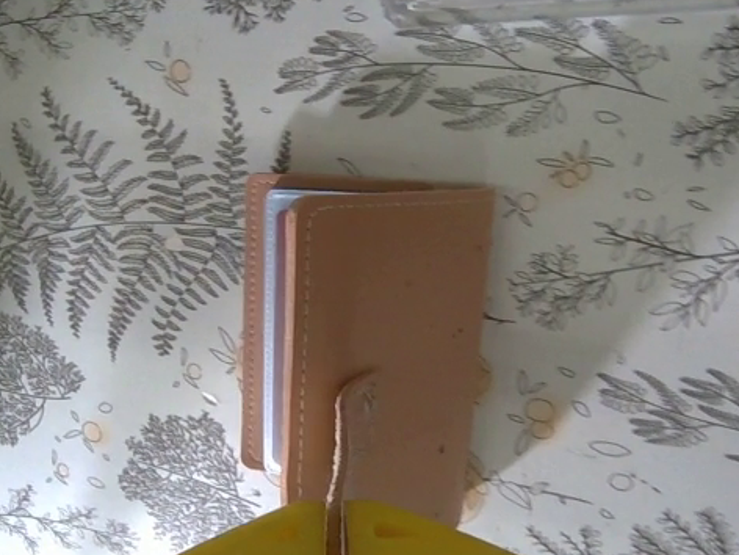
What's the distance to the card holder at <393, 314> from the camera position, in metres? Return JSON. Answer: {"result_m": 0.134}
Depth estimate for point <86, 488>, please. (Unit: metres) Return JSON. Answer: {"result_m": 0.244}
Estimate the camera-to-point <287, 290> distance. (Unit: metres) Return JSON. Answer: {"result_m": 0.107}
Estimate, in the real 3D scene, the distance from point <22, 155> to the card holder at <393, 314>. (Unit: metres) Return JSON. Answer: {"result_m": 0.172}
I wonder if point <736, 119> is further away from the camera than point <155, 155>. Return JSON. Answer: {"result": false}
